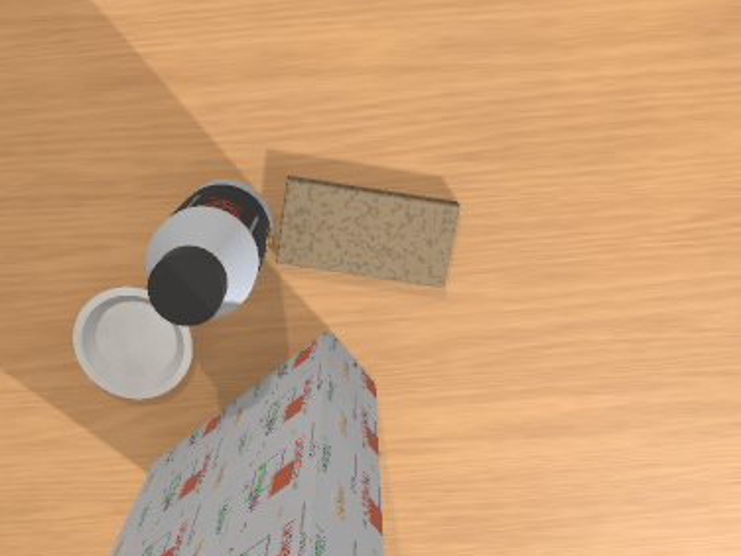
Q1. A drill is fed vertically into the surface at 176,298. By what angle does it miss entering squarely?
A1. 0 deg

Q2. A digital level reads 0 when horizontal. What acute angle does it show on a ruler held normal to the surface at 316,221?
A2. 90 deg

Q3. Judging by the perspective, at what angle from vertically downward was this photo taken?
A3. 16 deg

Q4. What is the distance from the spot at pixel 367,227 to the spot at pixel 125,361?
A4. 15.5 centimetres

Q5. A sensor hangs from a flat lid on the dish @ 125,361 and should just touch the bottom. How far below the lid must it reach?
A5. 0.7 centimetres

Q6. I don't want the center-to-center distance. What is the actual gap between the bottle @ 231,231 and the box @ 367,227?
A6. 0.4 centimetres

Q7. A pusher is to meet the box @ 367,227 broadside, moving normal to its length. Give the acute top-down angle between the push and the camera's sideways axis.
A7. 78 deg

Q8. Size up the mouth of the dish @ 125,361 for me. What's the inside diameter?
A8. 5.5 centimetres

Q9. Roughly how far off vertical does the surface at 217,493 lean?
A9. 0 deg

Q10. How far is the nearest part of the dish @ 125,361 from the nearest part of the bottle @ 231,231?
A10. 2.6 centimetres

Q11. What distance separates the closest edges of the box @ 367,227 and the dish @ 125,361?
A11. 5.9 centimetres

